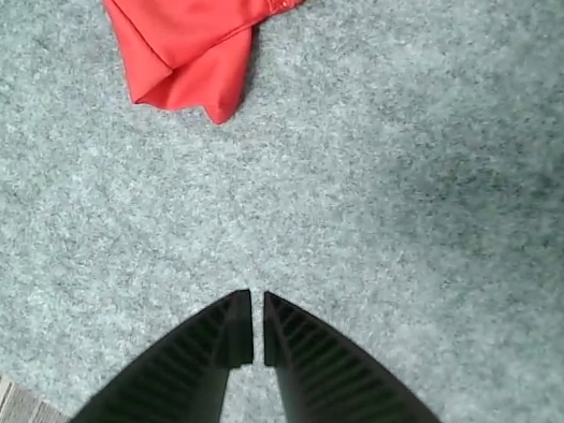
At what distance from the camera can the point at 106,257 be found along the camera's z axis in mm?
227

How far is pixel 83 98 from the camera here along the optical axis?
21.8cm

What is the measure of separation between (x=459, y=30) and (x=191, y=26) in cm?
10.2

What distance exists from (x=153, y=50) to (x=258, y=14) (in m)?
0.042

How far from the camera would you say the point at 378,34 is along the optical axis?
0.193 m

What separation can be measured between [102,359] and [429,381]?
152 millimetres

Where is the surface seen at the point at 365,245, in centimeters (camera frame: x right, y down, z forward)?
(3.5, 1.4, 20.4)

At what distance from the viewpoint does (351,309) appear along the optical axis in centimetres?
20.9

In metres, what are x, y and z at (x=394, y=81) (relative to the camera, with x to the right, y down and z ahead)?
(0.045, -0.052, 0.194)

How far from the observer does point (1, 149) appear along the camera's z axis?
229mm

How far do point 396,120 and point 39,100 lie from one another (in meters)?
0.159

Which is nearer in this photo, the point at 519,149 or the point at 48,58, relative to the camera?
the point at 519,149

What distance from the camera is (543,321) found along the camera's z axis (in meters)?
0.195

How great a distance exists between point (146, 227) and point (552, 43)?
0.593 ft

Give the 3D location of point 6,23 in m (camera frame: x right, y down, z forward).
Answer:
(-0.124, -0.085, 0.220)

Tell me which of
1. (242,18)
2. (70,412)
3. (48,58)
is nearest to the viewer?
(242,18)

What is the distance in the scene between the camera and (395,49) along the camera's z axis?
7.57 inches

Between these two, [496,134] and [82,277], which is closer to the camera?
[496,134]

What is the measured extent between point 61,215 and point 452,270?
0.581 feet

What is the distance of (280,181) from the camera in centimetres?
20.7

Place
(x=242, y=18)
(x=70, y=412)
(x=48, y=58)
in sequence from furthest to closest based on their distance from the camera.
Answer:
(x=70, y=412) → (x=48, y=58) → (x=242, y=18)

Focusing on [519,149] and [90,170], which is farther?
[90,170]

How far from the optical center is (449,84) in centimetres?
19.0
